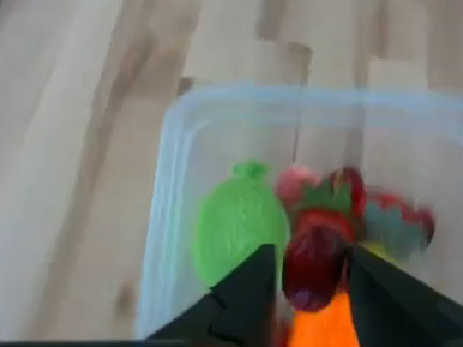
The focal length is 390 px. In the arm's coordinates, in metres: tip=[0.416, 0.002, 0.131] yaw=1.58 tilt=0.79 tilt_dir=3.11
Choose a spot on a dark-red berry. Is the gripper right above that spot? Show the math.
Dark-red berry: pixel (312, 262)
Going straight down, the gripper lands at: (312, 262)
Error right in the image ~ -0.001 m
Error up in the image ~ -0.002 m
Image right, in the arm's axes = (cos(yaw), sin(yaw)) = (cos(1.58), sin(1.58)) = (-0.009, 1.000)
Image up, in the arm's axes = (-sin(yaw), cos(yaw)) = (-1.000, -0.009)
Move = error right * image right + error up * image up = -0.001 * (-0.009, 1.000) + (-0.002) * (-1.000, -0.009) = (0.002, -0.001) m
Target = tip + move = (0.416, 0.002) + (0.002, -0.001) = (0.418, 0.001) m
Distance to move = sqrt(0.002**2 + (-0.001)**2) = 0.002 m
Lined up (within 0.02 m)? 0.002 < 0.02, so yes
